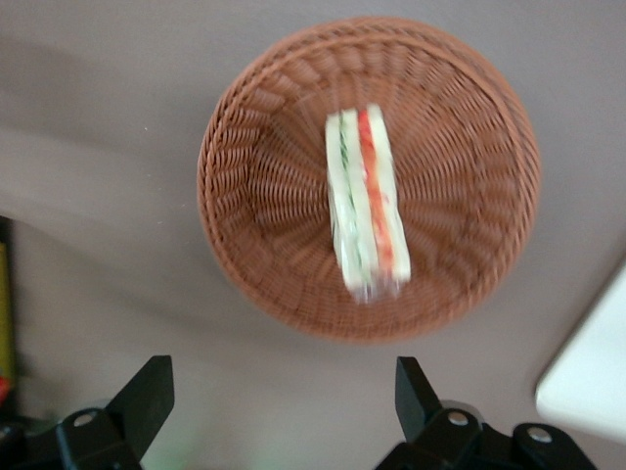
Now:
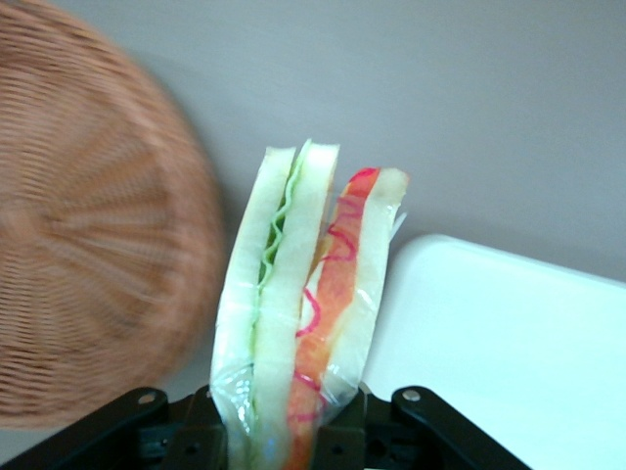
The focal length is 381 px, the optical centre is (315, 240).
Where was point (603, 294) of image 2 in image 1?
out of view
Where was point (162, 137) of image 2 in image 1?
[516, 143]
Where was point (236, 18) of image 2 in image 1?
[559, 29]
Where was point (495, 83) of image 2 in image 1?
out of view
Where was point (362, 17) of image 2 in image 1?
out of view
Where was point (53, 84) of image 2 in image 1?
[402, 89]
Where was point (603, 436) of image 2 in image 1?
out of view
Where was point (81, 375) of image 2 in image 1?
[379, 307]
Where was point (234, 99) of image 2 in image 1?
[538, 100]
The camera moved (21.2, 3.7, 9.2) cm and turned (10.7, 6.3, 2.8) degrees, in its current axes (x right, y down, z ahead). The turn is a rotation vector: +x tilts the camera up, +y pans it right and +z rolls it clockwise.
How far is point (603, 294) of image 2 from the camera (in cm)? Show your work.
Match in image 1: out of view, so can't triangulate
Depth by eye ≈ 31.9 cm
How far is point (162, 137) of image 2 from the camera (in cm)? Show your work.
Match in image 1: (516, 143)
Lens distortion: small
Without the rotation = (516, 143) rotated by (-10.7, -6.3, -2.8) degrees = (457, 211)
Shift in x = 457 − 162 = 295 px
Pixels from centre = 457 − 315 = 142 px
Depth = (focal length × move right − pixels from centre × move ahead) ÷ shift = (381 × 21.2 − 142 × 9.2) ÷ 295 = (8077.2 − 1306.4) ÷ 295 = 6770.8 ÷ 295 = 23.0 cm
